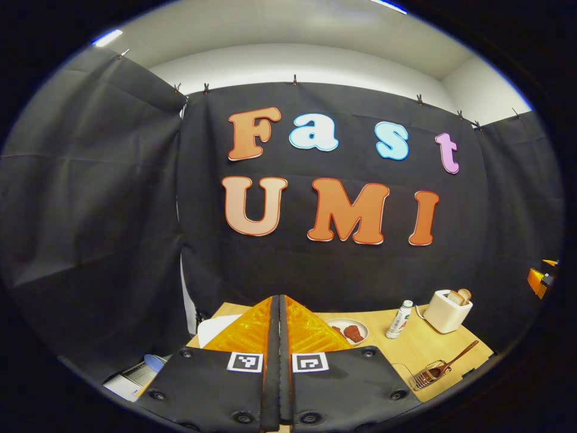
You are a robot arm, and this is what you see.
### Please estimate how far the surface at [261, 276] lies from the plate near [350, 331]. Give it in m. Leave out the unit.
0.505

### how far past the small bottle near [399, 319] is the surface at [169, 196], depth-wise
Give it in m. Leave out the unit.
0.298

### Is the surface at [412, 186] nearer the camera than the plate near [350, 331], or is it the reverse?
plate near [350, 331]

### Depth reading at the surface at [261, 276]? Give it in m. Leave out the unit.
0.882

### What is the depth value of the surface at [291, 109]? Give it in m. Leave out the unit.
0.795

